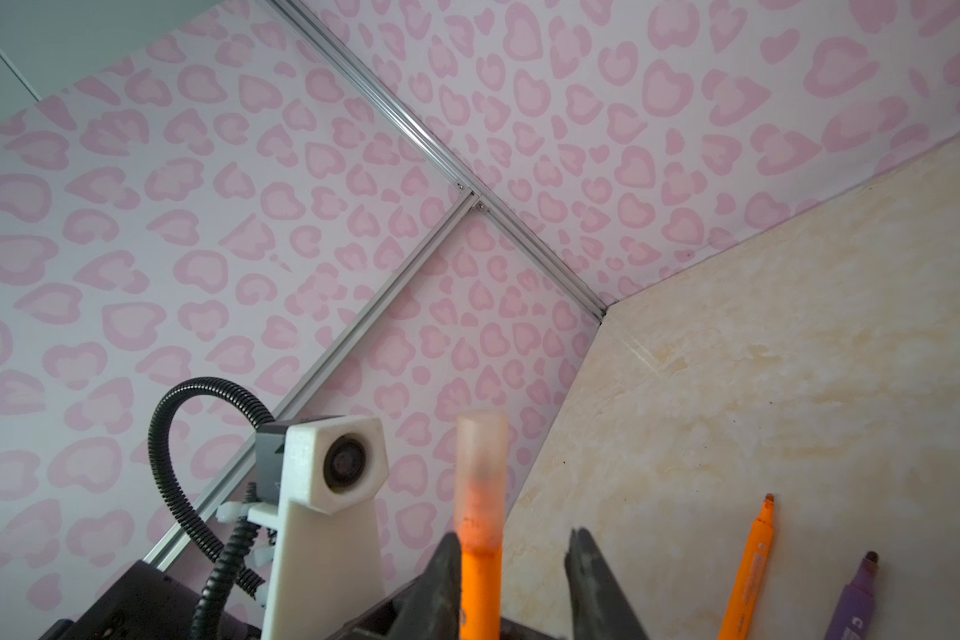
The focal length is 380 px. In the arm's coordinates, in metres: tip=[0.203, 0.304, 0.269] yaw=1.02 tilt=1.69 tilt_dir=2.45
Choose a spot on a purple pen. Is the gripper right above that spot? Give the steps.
Purple pen: at (849, 624)
Going straight down, the gripper lands: below the picture
Error right in the picture: about 0.024 m
Error up in the picture: about 0.092 m
Picture right, in the arm's axes = (cos(yaw), sin(yaw)) = (cos(1.02), sin(1.02)) = (0.523, 0.852)
Picture up, in the arm's axes = (-sin(yaw), cos(yaw)) = (-0.852, 0.523)
Move = error right * picture right + error up * picture up = 0.024 * (0.523, 0.852) + 0.092 * (-0.852, 0.523) = (-0.066, 0.069) m
Target = tip + move = (0.203, 0.304) + (-0.066, 0.069) = (0.137, 0.373) m
Distance to move = sqrt((-0.066)^2 + 0.069^2) = 0.095 m
Lined up (within 0.02 m)? 0.095 >= 0.02, so no
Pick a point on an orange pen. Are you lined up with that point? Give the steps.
Orange pen: at (756, 554)
Going straight down, the gripper lands: below the picture
Error right in the picture: about 0.005 m
Error up in the picture: about 0.156 m
Picture right, in the arm's axes = (cos(yaw), sin(yaw)) = (cos(1.02), sin(1.02)) = (0.523, 0.852)
Picture up, in the arm's axes = (-sin(yaw), cos(yaw)) = (-0.852, 0.523)
Move = error right * picture right + error up * picture up = 0.005 * (0.523, 0.852) + 0.156 * (-0.852, 0.523) = (-0.130, 0.086) m
Target = tip + move = (0.203, 0.304) + (-0.130, 0.086) = (0.073, 0.390) m
Distance to move = sqrt((-0.130)^2 + 0.086^2) = 0.156 m
Lined up (within 0.02 m)? 0.156 >= 0.02, so no
